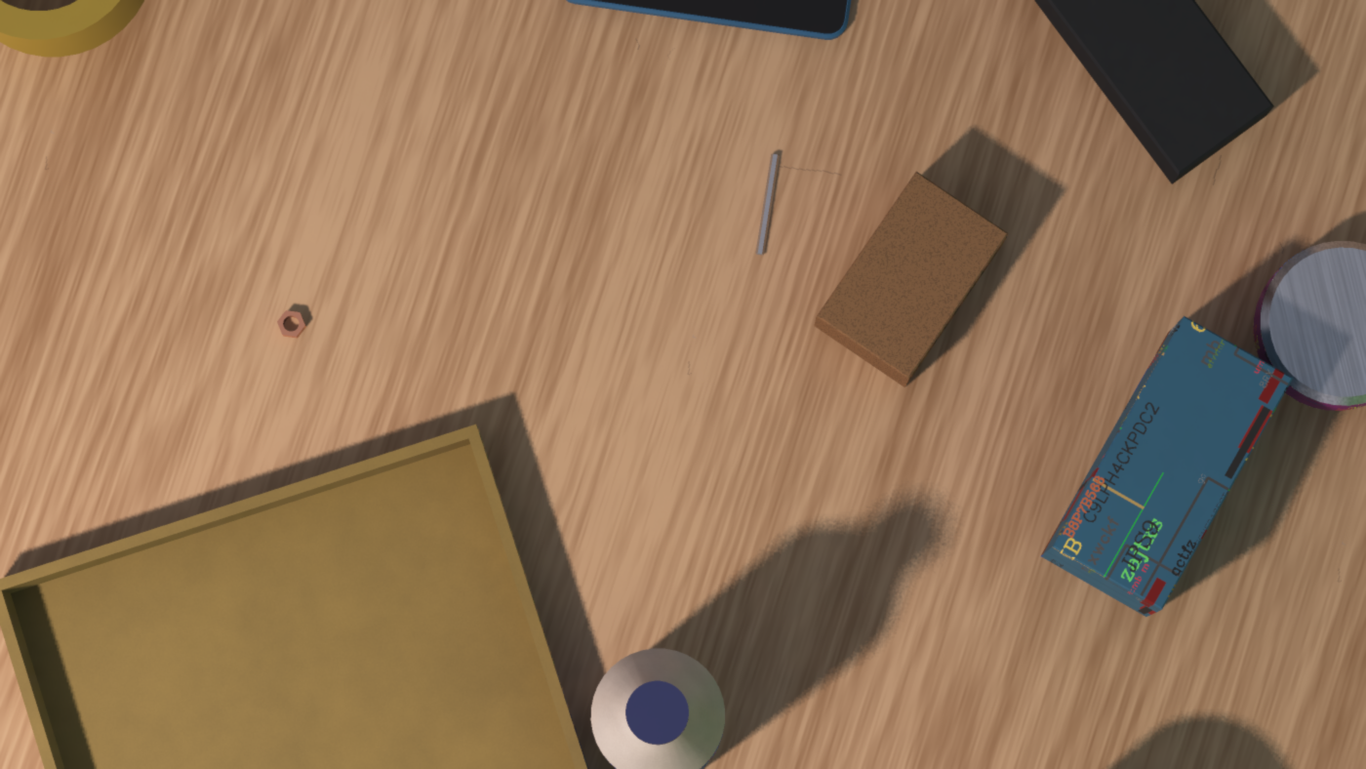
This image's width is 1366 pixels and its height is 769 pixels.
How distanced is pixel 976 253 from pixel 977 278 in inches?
0.51

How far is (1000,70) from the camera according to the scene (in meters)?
2.160

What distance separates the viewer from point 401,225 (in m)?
2.151

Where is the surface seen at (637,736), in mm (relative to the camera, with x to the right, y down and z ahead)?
(-21, 166, 1950)

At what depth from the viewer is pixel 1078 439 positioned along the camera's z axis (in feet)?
7.017

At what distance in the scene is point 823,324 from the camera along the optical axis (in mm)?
2117

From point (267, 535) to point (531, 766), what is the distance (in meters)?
0.181

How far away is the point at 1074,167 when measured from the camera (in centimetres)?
215.4

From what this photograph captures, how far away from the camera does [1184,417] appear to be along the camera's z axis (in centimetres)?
206.6

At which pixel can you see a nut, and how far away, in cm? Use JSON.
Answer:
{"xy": [285, 317], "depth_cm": 214.0}

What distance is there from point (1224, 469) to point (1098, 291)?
13.5cm

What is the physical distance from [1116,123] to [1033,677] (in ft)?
0.960

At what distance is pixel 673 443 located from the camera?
7.018ft

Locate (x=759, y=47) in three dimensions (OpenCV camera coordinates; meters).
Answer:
(0.040, -0.176, 2.161)

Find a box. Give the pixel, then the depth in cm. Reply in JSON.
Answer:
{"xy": [1166, 467], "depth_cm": 206.3}

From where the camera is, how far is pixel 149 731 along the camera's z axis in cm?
212.1
